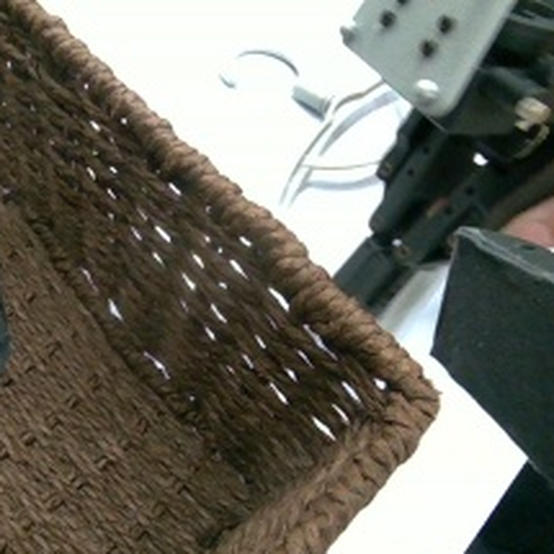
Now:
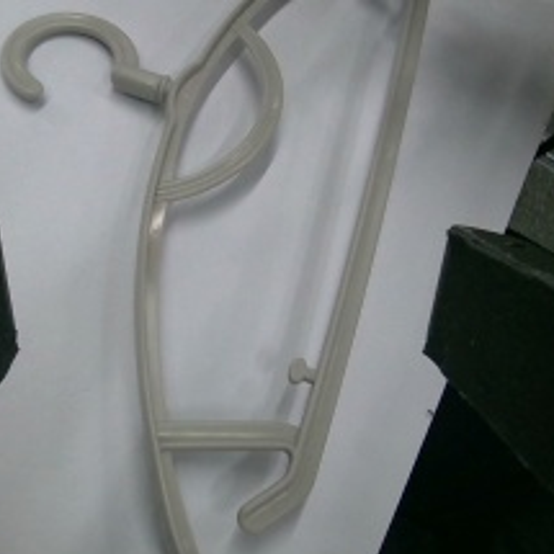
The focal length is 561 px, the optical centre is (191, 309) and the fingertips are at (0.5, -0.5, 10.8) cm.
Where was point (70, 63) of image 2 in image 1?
[260, 65]
